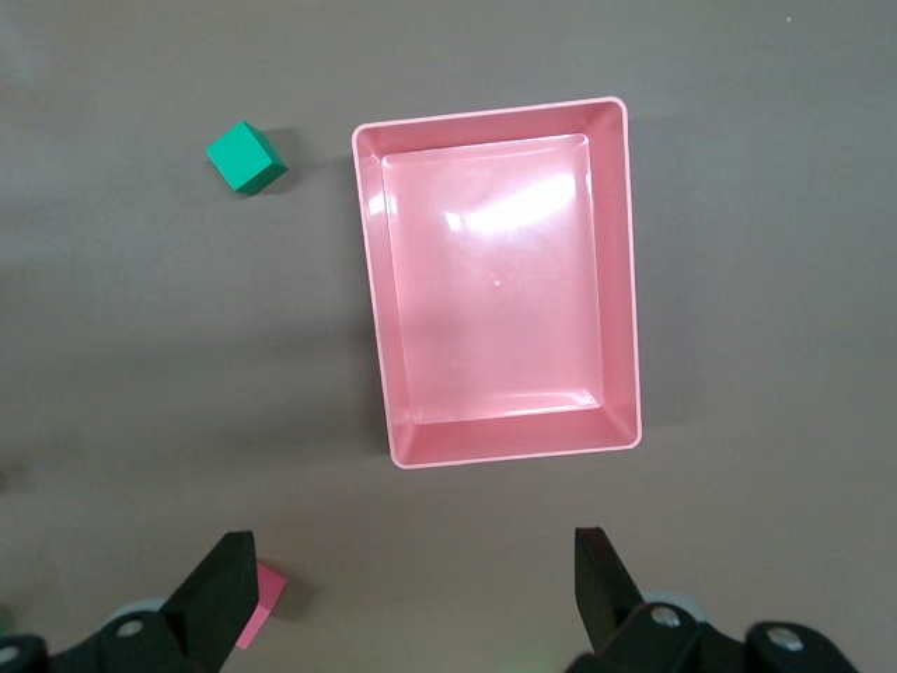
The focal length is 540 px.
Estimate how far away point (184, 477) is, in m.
0.638
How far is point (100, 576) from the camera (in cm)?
66.3
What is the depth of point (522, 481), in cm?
63.0
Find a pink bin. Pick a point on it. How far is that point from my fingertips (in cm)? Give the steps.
Where the fingertips would meet: at (416, 536), depth ~ 16.4 cm
Pink bin: at (624, 281), depth ~ 50.8 cm
Ahead = object depth - fingertip depth = 50.8 - 16.4 = 34.4 cm
Right of the fingertips ~ 17.3 cm
Down from the fingertips ~ -11.4 cm
Distance = sqrt(ahead**2 + right**2 + down**2) = sqrt(34.4**2 + 17.3**2 + (-11.4)**2) = 40.2 cm
